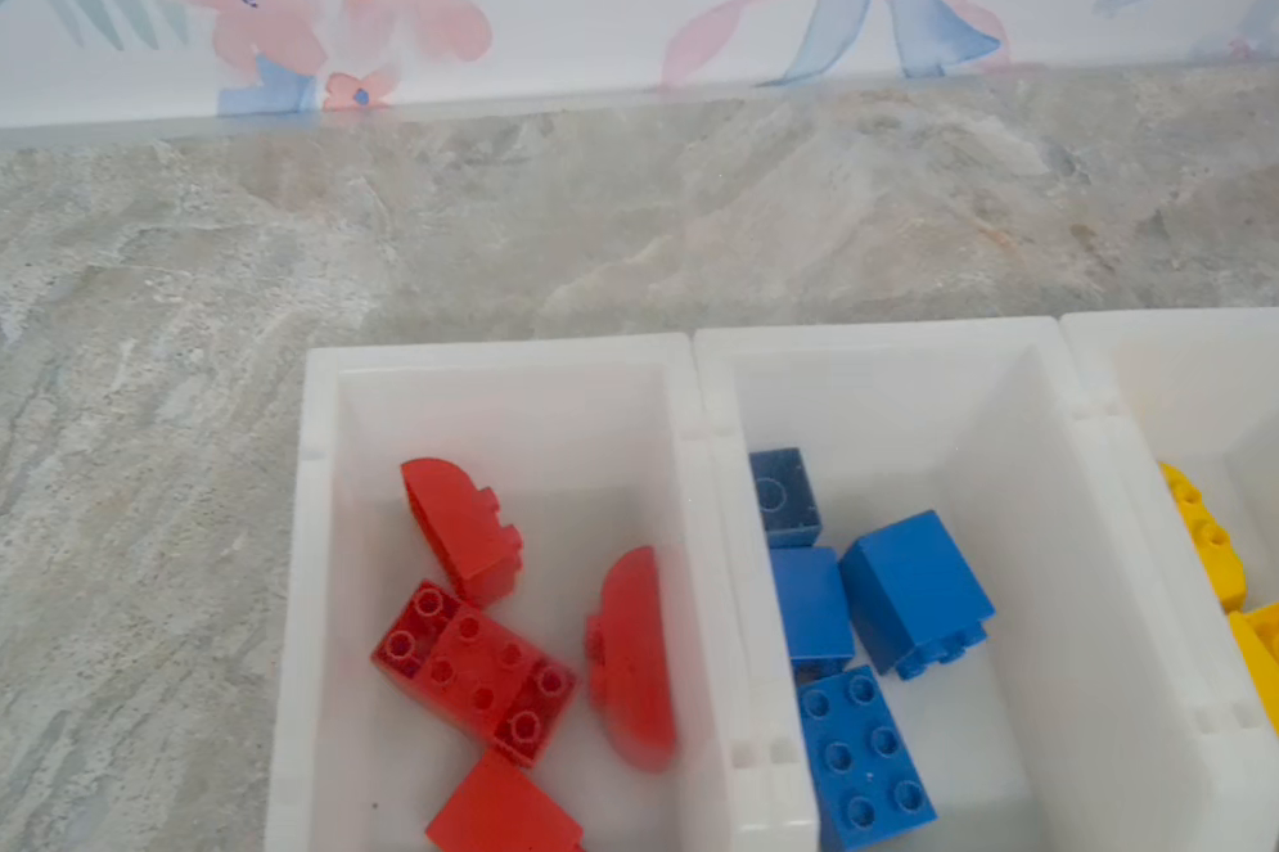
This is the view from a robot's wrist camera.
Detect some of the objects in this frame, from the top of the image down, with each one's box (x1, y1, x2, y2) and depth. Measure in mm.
- blue toy block: [751, 447, 821, 547], 310 mm
- red toy block: [401, 457, 522, 607], 289 mm
- yellow toy block: [1161, 464, 1247, 612], 305 mm
- blue toy block: [841, 510, 994, 680], 284 mm
- red toy block: [586, 546, 676, 772], 271 mm
- blue toy block: [770, 546, 855, 681], 298 mm

